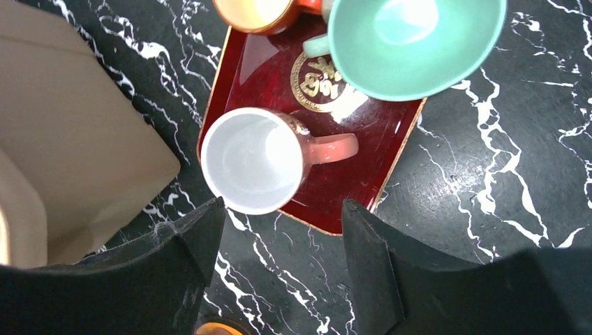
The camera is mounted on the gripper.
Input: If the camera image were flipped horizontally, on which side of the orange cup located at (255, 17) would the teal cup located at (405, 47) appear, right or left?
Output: Left.
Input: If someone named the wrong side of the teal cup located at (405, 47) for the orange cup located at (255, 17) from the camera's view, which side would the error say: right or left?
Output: Right.
